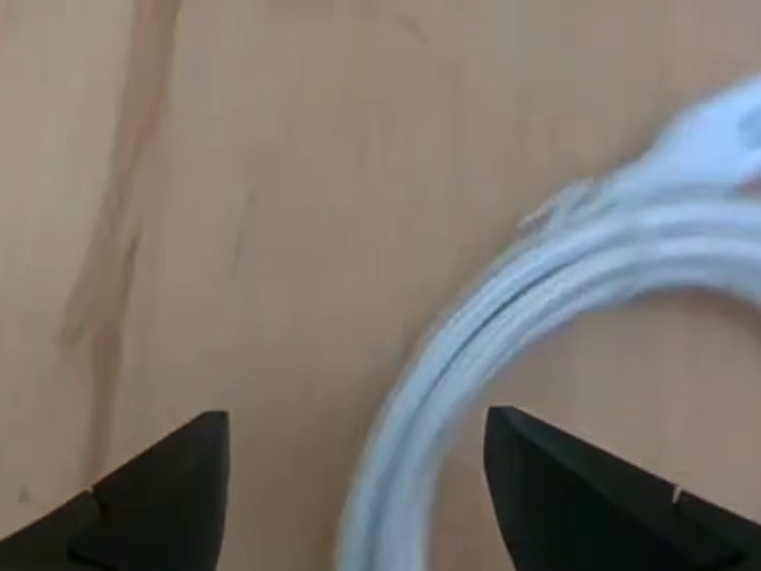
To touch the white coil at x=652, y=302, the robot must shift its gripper 2.6 inches to the right, 0.4 inches up and 1.4 inches forward.
